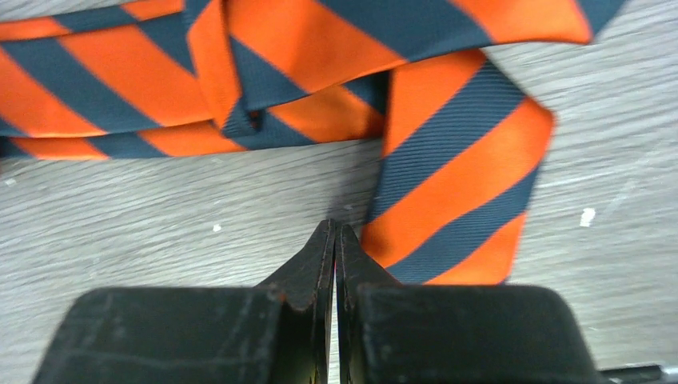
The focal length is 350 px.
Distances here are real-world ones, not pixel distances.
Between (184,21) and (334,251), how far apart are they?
88 millimetres

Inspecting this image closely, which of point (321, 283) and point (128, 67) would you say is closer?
point (321, 283)

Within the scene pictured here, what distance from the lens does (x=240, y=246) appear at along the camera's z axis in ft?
0.529

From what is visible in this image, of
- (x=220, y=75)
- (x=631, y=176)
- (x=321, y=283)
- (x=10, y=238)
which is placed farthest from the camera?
(x=10, y=238)

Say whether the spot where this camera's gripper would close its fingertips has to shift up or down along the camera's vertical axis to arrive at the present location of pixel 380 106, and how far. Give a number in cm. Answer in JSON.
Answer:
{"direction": "up", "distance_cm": 4.7}

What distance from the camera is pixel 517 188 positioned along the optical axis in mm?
124

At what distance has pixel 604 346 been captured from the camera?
17.2 centimetres

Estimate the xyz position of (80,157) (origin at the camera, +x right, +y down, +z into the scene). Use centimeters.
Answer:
(-10.8, -1.5, 14.1)

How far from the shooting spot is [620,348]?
6.74 inches

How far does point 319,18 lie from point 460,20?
0.134 ft

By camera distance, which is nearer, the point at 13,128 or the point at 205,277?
the point at 13,128

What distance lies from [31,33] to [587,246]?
0.230 meters

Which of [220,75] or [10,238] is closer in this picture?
[220,75]

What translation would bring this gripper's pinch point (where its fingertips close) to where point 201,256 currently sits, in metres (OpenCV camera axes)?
(-0.064, 0.014, 0.016)

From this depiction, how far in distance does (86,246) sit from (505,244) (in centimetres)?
19.4

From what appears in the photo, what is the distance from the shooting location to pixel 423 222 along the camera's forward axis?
13.1 cm

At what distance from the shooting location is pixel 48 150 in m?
0.141

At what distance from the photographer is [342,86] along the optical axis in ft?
0.392

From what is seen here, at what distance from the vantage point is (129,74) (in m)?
0.118

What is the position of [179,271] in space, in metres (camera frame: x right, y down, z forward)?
(-0.080, 0.039, 0.171)

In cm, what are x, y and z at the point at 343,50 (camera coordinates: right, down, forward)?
(0.1, -4.2, 10.3)

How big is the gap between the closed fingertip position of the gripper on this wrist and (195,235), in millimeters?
66

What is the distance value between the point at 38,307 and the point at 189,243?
0.109m

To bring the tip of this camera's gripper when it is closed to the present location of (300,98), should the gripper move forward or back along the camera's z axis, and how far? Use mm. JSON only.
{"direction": "back", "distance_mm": 37}

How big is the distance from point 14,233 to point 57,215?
2.9 centimetres

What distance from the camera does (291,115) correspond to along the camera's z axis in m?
0.124

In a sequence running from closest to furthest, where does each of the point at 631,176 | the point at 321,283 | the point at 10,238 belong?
the point at 321,283
the point at 631,176
the point at 10,238
